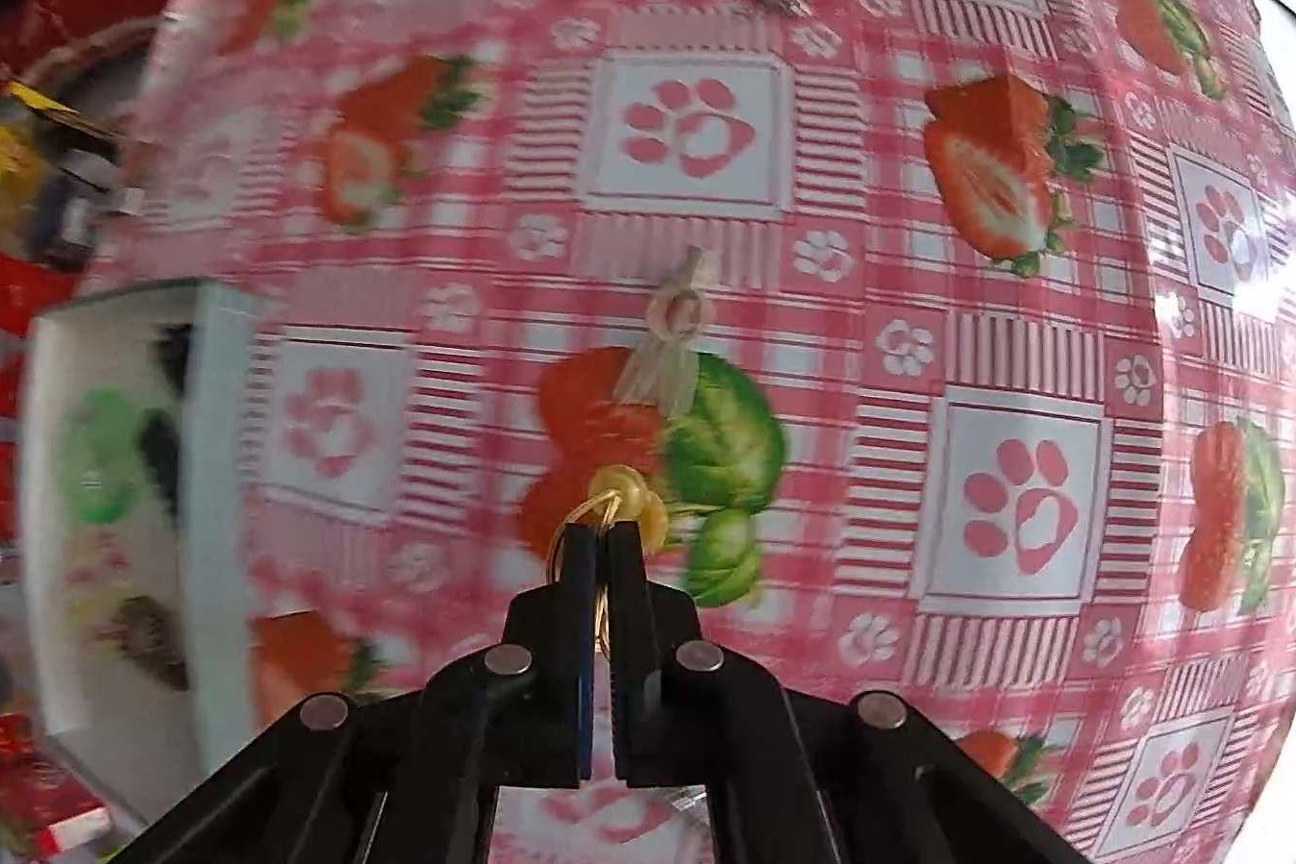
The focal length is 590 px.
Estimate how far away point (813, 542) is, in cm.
17.2
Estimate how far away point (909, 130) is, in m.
0.18
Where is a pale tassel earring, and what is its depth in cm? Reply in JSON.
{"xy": [674, 354], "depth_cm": 18.8}
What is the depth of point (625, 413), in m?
0.19
